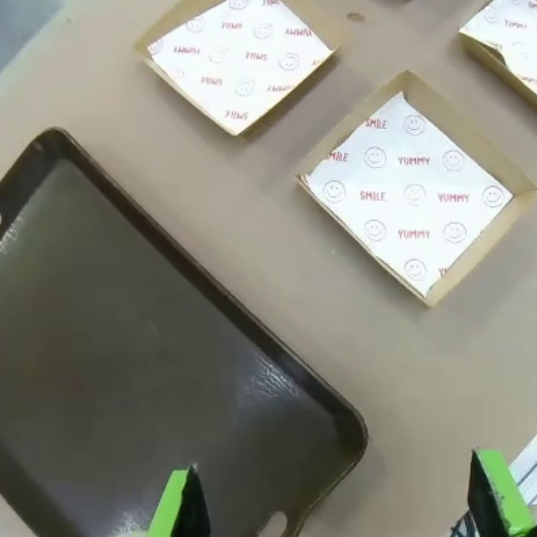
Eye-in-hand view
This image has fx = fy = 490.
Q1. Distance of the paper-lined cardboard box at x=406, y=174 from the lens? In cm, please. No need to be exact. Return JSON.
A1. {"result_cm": 38}

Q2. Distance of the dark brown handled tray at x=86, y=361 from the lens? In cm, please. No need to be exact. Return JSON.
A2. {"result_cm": 38}

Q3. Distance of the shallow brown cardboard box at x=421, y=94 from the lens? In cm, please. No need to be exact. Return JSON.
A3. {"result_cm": 38}

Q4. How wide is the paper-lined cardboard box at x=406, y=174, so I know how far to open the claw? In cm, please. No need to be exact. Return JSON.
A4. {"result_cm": 16}

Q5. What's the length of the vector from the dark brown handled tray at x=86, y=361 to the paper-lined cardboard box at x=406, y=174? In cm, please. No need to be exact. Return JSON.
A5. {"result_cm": 31}

